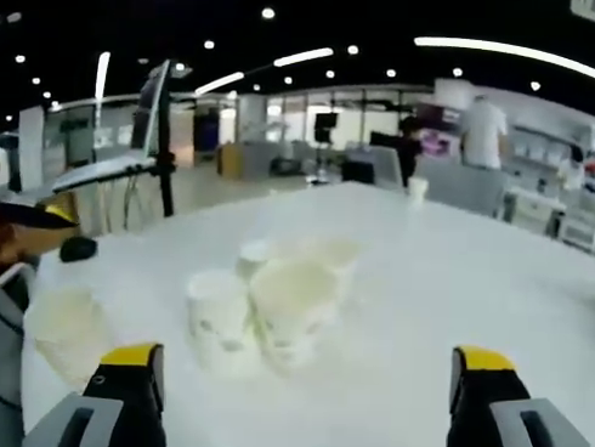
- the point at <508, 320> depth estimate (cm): 25.5
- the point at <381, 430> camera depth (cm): 14.5
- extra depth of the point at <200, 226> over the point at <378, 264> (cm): 14.2
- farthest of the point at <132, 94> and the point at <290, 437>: point at <132, 94>
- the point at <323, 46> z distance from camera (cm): 390.5
